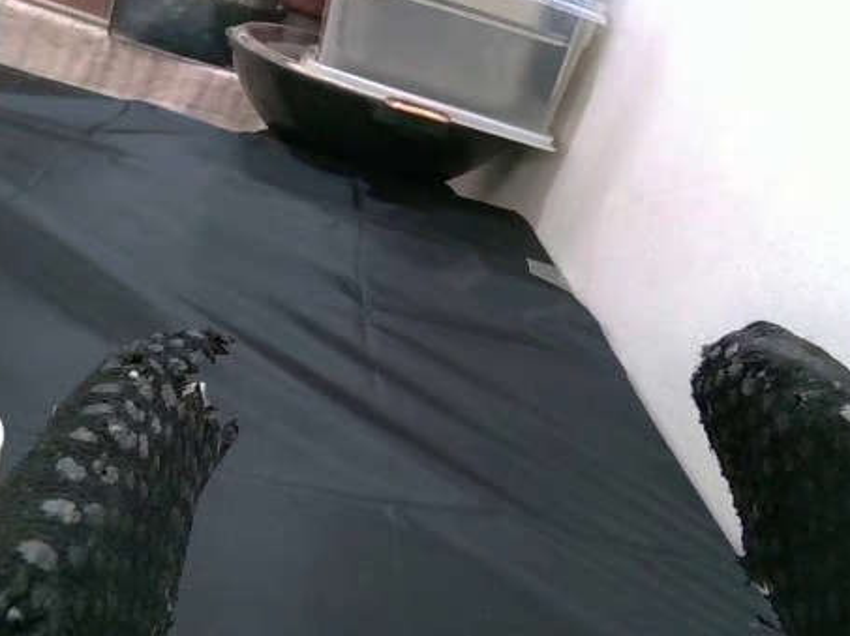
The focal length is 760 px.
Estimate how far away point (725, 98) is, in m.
0.56
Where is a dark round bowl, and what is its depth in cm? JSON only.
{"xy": [353, 128], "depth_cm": 83.1}
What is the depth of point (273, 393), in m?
0.41
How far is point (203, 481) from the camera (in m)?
0.09
